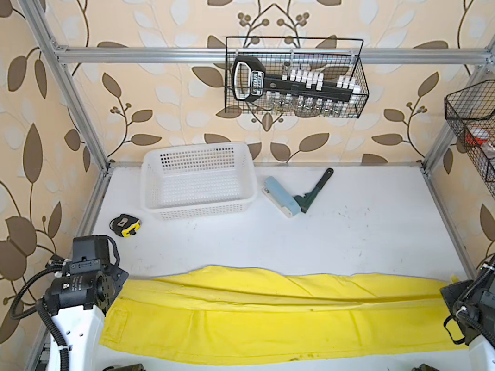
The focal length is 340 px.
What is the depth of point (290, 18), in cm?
87.7
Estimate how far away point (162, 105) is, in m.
1.075
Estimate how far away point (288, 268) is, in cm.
96.9
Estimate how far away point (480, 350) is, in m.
0.511
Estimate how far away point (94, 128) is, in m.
1.153
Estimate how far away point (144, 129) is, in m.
1.146
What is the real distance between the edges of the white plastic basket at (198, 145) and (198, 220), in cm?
26.4
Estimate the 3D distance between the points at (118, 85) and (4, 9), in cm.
31.0
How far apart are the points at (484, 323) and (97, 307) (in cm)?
58.9
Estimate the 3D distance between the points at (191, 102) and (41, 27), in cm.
42.1
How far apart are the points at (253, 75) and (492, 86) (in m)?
0.669
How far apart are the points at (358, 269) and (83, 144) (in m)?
0.966
